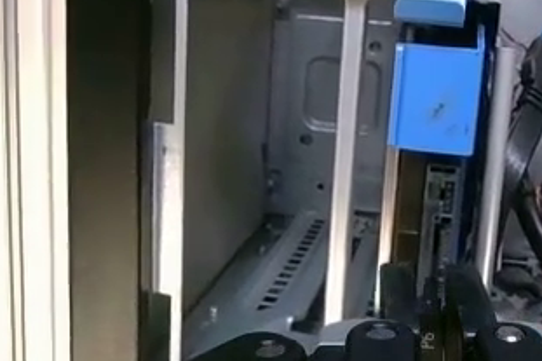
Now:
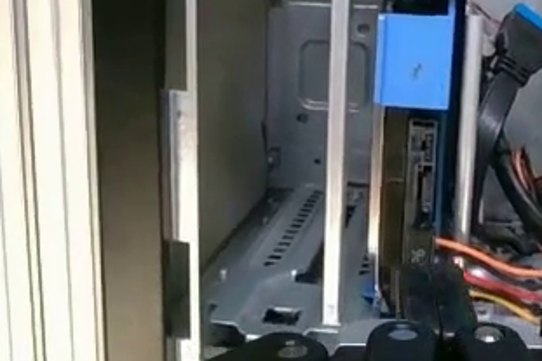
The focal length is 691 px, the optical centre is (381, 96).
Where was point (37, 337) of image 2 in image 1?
[17, 359]
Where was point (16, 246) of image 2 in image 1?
out of view
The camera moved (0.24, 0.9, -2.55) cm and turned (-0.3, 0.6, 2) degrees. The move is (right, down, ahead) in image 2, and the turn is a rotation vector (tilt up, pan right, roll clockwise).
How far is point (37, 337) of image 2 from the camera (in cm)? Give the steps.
In image 1: (17, 359)
Lens distortion: small
With the camera's turn undone = (17, 359) rotated by (0.3, -0.6, -2) degrees = (18, 369)
Parallax in y = 369 - 337 = 32 px
Pixels from centre = 369 - 96 = 273 px
Depth = (focal length · move down - pixels from centre · move ahead) / parallax = (691 · 0.9 - 273 · (-2.55)) / 32 = (621.9 - (-696.15)) / 32 = 1318.05 / 32 = 41.2 cm
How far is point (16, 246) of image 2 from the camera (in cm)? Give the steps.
In image 1: out of view, so can't triangulate
Estimated depth ≈ 40.4 cm
